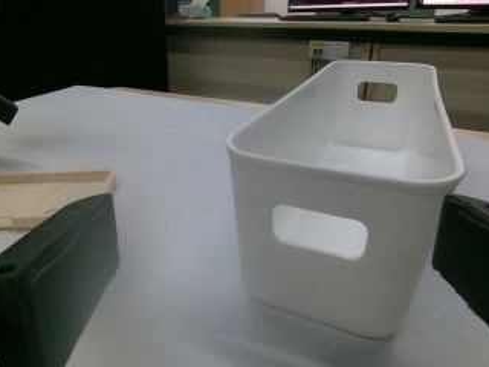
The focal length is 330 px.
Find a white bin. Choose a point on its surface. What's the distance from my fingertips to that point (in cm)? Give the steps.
Where the fingertips would meet: pixel (270, 202), depth ≈ 11.2 cm
White bin: pixel (369, 144), depth ≈ 37.4 cm
Ahead = object depth - fingertip depth = 37.4 - 11.2 = 26.2 cm
Right of the fingertips ≈ 13.2 cm
Down from the fingertips ≈ -5.0 cm
Total distance = sqrt(ahead^2 + right^2 + down^2) = sqrt(26.2^2 + 13.2^2 + (-5.0)^2) = 29.8 cm
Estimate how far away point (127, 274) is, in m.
0.213
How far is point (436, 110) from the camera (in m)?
0.202
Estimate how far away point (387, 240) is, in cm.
13.0
